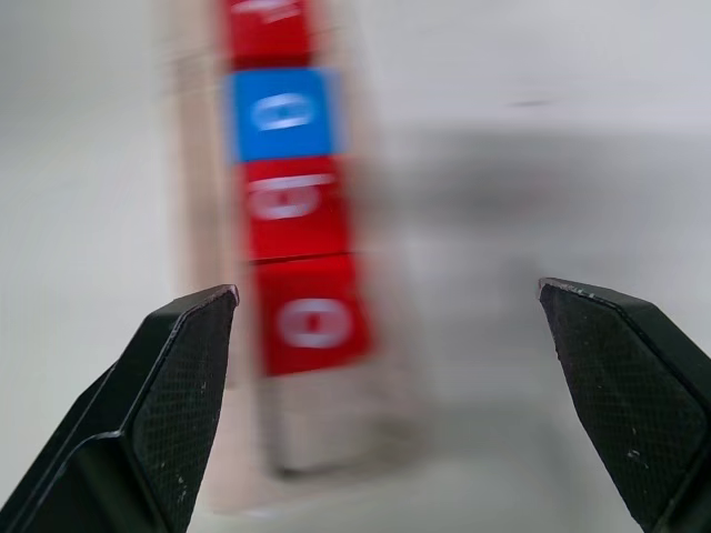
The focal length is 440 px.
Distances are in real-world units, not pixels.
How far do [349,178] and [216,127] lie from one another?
48 mm

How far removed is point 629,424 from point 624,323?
17 millimetres

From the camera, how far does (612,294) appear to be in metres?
0.082

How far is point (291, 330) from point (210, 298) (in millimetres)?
42

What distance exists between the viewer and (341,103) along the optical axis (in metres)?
0.155

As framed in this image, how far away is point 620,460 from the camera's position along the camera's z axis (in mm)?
74

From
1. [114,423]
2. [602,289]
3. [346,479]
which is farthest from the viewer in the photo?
[346,479]

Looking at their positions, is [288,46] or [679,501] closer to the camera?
[679,501]

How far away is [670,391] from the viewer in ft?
0.205

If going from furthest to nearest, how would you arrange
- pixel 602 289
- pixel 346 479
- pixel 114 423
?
pixel 346 479, pixel 602 289, pixel 114 423

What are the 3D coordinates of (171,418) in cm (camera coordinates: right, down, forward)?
(-2.8, 2.4, 6.7)

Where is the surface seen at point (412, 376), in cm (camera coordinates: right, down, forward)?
(1.9, 3.4, 13.5)

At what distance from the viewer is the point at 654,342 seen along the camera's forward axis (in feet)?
0.221

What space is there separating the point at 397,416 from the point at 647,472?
0.072m

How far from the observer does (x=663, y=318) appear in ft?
0.237

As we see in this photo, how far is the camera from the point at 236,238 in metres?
0.138

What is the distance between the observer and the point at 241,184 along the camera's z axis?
13.7 centimetres

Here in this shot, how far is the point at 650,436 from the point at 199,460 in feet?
0.243

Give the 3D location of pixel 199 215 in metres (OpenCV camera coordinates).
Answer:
(-0.048, -0.016, 0.140)

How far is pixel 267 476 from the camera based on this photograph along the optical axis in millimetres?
122

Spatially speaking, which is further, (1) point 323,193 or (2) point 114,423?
(1) point 323,193

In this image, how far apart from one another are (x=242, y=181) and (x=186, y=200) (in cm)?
2.1

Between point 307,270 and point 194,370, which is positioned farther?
point 307,270
